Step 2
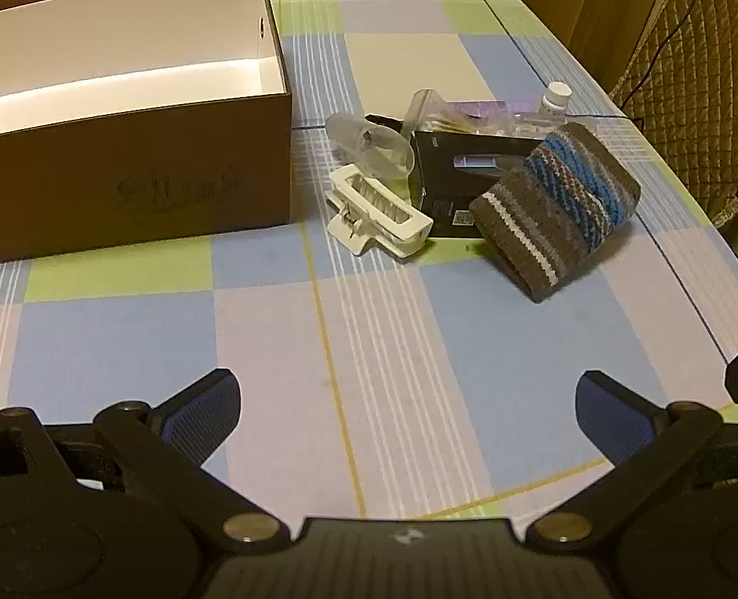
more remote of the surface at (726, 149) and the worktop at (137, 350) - the surface at (726, 149)
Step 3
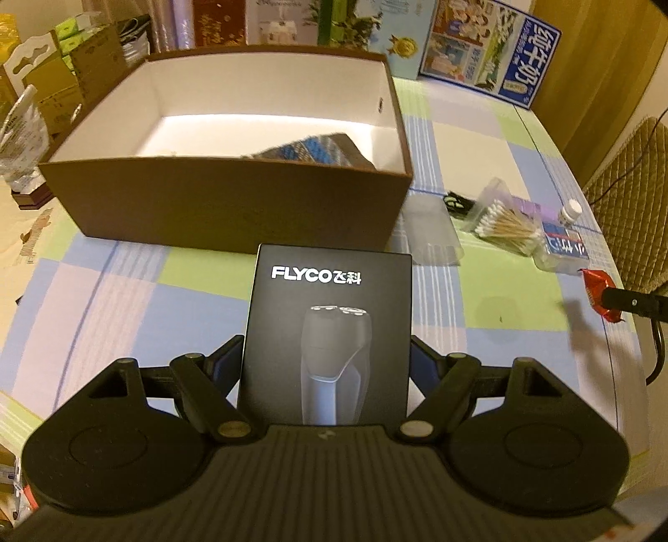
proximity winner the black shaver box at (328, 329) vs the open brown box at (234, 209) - the black shaver box
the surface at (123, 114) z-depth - 31.1 centimetres
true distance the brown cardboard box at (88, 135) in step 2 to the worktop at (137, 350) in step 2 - 13.8 centimetres
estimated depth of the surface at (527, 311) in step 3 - 27.6 centimetres
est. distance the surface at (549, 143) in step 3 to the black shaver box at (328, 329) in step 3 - 62.8 centimetres
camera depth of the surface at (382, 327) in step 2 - 34.8 centimetres
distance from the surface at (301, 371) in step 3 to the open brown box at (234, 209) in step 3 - 15.4 centimetres
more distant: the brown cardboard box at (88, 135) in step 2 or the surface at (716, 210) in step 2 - the surface at (716, 210) in step 2
